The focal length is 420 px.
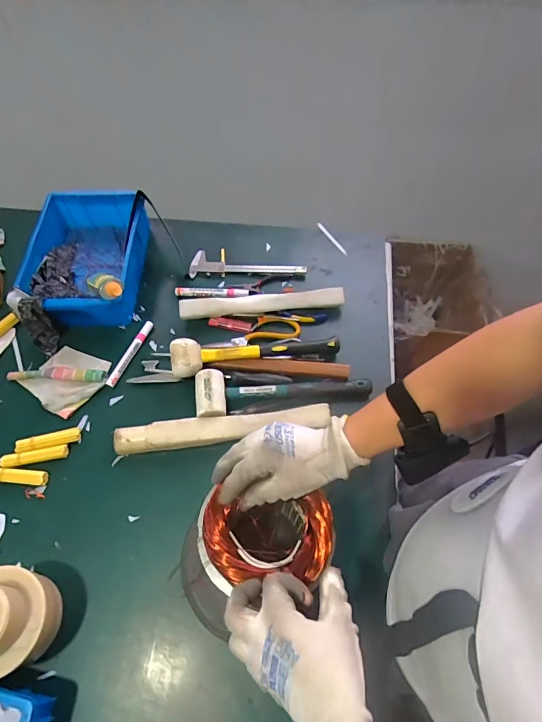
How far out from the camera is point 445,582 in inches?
13.44

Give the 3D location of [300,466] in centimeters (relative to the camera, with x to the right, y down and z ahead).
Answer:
(2.8, 10.6, 41.6)

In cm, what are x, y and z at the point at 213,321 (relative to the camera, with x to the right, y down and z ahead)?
(-10.7, -7.3, 76.8)

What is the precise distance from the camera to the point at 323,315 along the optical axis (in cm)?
78.5

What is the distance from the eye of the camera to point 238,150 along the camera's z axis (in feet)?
5.197

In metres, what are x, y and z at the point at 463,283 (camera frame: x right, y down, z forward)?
(0.661, -0.264, 1.479)

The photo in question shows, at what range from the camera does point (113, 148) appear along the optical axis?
5.005ft

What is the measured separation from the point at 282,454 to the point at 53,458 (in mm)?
423

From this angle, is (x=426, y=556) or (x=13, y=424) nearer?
(x=426, y=556)

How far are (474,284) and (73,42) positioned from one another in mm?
1380

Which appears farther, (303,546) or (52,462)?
(52,462)

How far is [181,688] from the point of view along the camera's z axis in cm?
49.8

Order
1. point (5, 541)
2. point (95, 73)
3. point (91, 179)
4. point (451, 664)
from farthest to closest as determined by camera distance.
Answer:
point (91, 179) → point (95, 73) → point (5, 541) → point (451, 664)

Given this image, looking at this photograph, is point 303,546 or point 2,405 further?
point 2,405

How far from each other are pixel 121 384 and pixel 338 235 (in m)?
0.544

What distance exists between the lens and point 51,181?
158.3 cm

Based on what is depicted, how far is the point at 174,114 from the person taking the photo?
1.395 m

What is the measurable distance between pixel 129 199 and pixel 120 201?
19 mm

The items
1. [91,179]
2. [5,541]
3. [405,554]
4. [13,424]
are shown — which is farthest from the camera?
[91,179]

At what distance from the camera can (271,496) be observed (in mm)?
424

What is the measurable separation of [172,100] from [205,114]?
0.176 meters

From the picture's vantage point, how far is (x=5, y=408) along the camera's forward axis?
0.685m

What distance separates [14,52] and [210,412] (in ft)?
3.887
